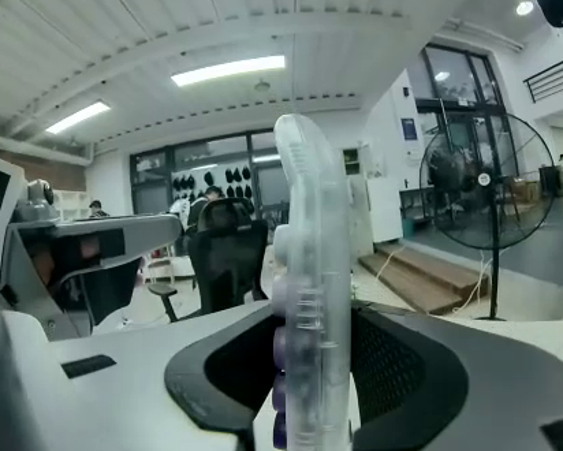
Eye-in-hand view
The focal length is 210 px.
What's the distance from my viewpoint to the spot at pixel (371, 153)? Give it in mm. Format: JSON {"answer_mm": 2715}
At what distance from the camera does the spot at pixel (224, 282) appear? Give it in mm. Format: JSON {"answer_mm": 1029}
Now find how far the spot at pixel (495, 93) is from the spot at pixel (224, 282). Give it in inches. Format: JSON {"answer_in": 298.2}
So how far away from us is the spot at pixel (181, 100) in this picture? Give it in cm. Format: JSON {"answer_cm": 274.6}
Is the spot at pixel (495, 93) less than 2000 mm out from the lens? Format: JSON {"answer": false}
